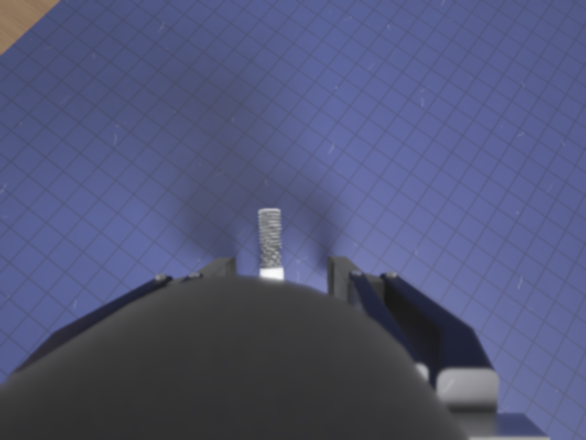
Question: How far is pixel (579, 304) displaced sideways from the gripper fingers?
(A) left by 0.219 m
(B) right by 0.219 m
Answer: B

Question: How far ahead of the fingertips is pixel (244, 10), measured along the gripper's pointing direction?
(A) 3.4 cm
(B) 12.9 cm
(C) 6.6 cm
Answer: C

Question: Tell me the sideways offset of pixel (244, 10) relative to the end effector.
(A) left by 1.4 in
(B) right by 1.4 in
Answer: A

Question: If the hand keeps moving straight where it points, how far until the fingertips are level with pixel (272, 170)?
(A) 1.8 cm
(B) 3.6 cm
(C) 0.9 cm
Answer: B

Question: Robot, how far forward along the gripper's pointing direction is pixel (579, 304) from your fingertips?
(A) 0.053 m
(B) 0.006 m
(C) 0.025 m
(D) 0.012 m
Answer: C

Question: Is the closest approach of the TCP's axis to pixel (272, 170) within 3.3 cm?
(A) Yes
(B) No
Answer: B

